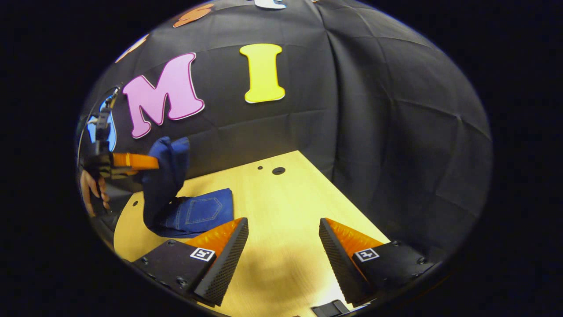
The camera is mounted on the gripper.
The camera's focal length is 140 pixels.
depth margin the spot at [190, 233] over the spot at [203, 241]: 19.0 centimetres
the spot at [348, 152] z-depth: 65.3 centimetres
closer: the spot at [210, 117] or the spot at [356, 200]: The spot at [210, 117]
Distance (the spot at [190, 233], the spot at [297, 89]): 69.7 centimetres
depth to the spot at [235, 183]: 52.3 centimetres
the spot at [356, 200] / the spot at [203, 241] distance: 84.1 centimetres
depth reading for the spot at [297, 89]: 50.6 centimetres
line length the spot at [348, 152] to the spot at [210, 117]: 67.3 centimetres
